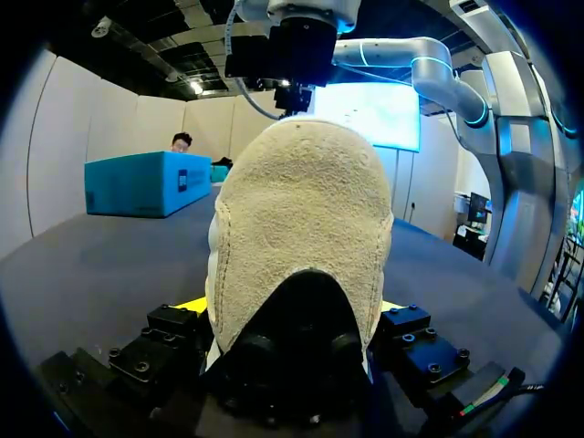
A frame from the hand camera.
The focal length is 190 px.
How much is the distance from the spot at pixel <170, 182> to the spot at pixel <297, 193> in centimeters? Roughly is fine. Digits only.

40

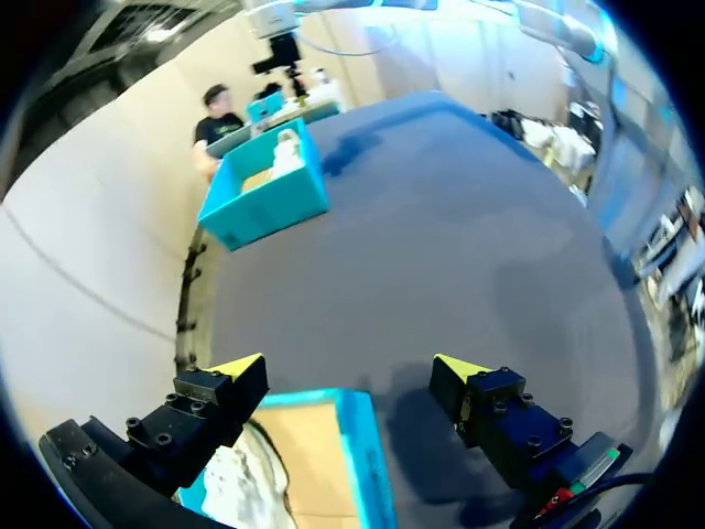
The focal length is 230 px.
How much is the distance from the spot at pixel <354, 127> to the spot at pixel <201, 219> in centimeters? Roughly is fine. Digits only.

65

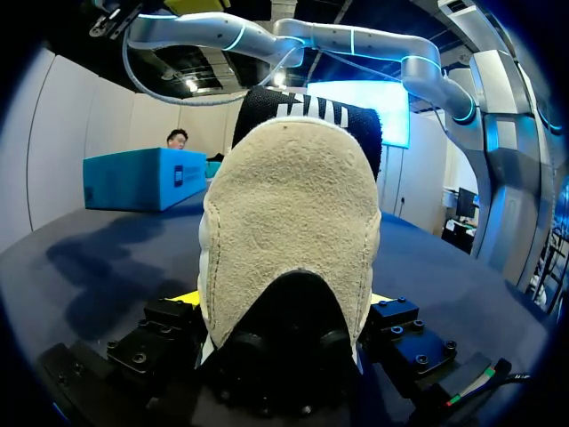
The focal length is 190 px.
How much is the distance from the spot at pixel <182, 304> to the spot at pixel <166, 215> in centimeters? Roughly is fine. Digits only.

33

